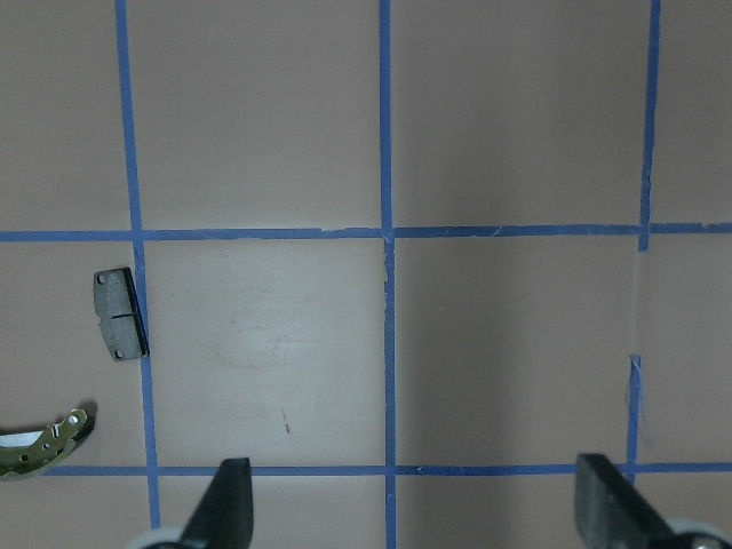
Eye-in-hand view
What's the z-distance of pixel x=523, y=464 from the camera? approximately 533 mm
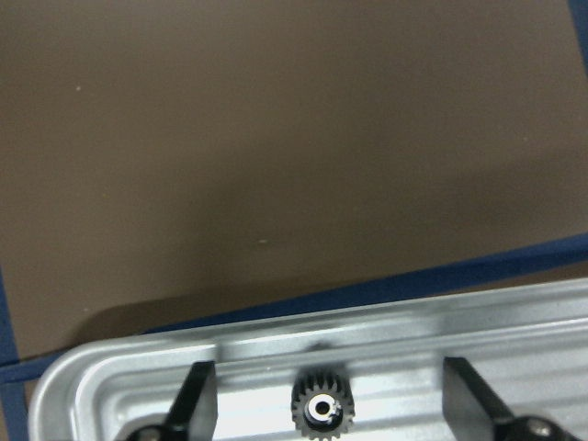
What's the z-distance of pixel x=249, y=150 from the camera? approximately 163 mm
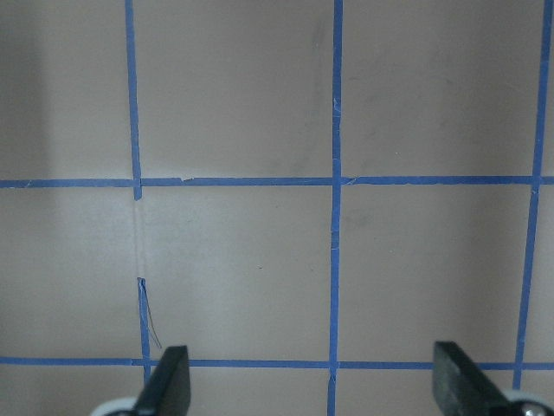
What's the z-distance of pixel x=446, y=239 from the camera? approximately 498 mm
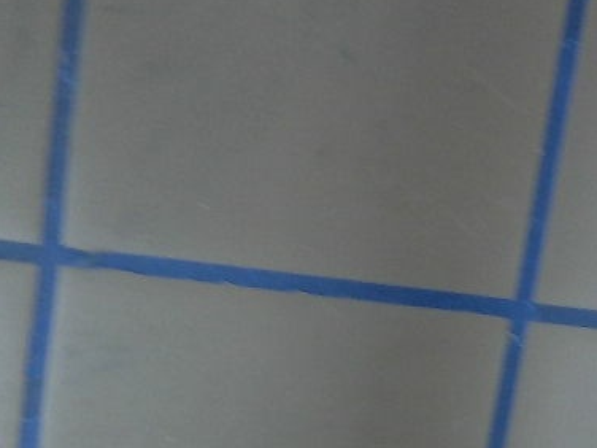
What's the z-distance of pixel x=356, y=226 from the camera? approximately 367 mm
